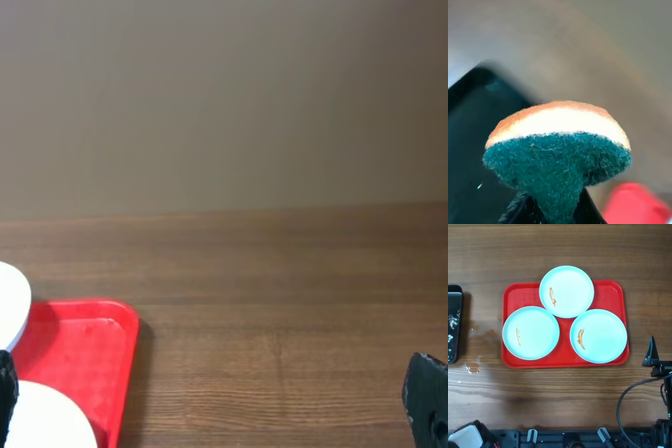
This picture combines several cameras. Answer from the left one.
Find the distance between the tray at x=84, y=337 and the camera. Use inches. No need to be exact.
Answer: 15
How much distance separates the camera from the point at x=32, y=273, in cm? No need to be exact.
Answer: 48
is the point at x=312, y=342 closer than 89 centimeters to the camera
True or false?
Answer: True.
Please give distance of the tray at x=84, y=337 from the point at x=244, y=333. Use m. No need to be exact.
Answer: 0.15
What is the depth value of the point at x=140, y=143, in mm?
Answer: 580
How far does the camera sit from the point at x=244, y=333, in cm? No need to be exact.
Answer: 38
